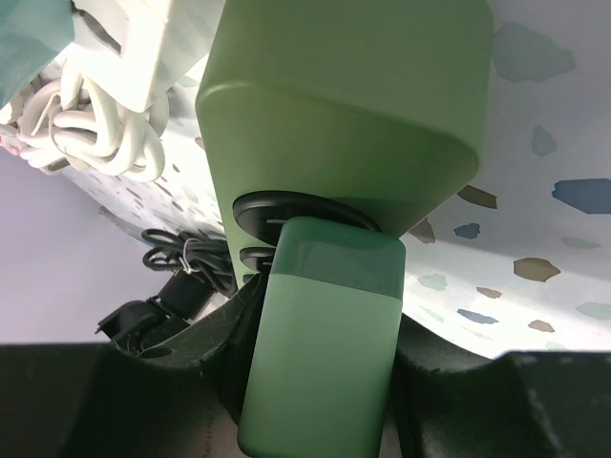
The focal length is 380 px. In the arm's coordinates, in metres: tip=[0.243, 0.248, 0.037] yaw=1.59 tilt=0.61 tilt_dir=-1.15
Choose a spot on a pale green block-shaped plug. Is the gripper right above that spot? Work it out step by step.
Pale green block-shaped plug: pixel (325, 354)
Spot straight below the gripper: (352, 217)
Offset right in the picture ≈ 0.024 m (measured parallel to the ground, though from here the point appears left of the landing spot)
Offset up in the picture ≈ 0.063 m (measured parallel to the ground, though from here the point appears below the landing spot)
Picture right, in the arm's axes = (cos(yaw), sin(yaw)) = (cos(1.59), sin(1.59)) = (-0.019, 1.000)
Picture up, in the arm's axes = (-sin(yaw), cos(yaw)) = (-1.000, -0.019)
Move = offset right × picture right + offset up × picture up = 0.024 × (-0.019, 1.000) + 0.063 × (-1.000, -0.019) = (-0.063, 0.023) m
New position = tip + move = (0.243, 0.248) + (-0.063, 0.023) = (0.180, 0.271) m
Distance to move = √((-0.063)² + 0.023²) = 0.067 m
Lined up (within 0.02 m)? 0.067 ≥ 0.02, so no
